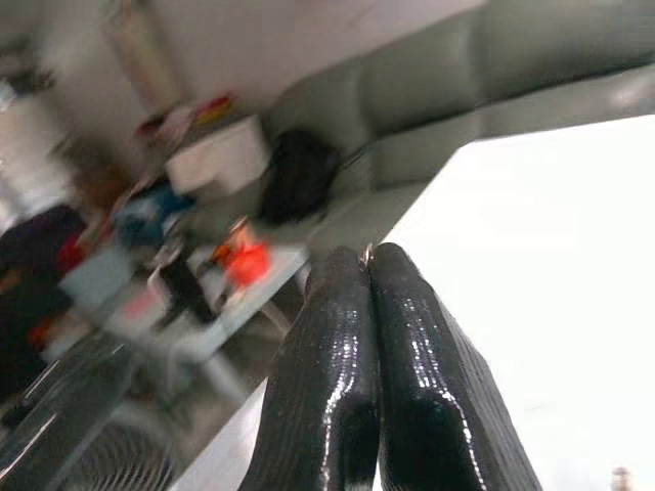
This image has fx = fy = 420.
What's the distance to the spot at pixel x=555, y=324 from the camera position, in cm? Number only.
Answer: 34.5
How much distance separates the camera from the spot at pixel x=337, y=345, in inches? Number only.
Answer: 2.4
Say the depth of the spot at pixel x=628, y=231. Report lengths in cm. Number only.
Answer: 40.5
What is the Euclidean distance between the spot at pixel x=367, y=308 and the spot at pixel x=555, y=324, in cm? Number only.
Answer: 33.4
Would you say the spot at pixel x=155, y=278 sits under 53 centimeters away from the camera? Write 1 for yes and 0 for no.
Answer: 0
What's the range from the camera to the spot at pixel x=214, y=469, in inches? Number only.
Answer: 14.1
